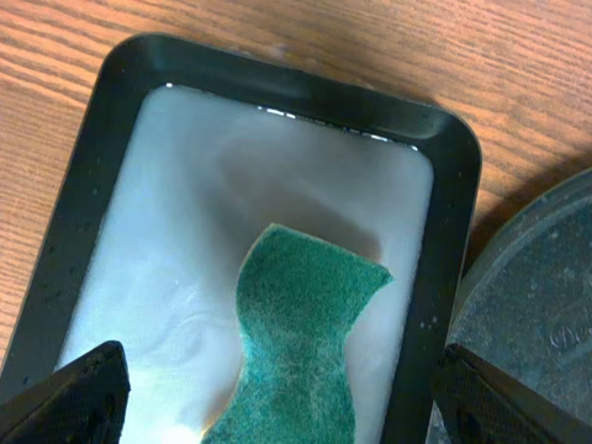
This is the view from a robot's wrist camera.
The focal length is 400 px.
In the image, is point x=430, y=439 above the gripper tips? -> No.
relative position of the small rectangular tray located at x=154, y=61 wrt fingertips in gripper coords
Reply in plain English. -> Head 6.6 cm left, 5.6 cm up and 15.0 cm forward.
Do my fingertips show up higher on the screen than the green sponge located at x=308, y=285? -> No.
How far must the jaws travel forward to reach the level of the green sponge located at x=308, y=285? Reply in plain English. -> 8.5 cm ahead.
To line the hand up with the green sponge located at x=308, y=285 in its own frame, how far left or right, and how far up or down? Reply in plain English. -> In the end effector's frame, pointing the fingers straight at the green sponge located at x=308, y=285 calls for a shift of 1.3 cm right and 3.7 cm down.
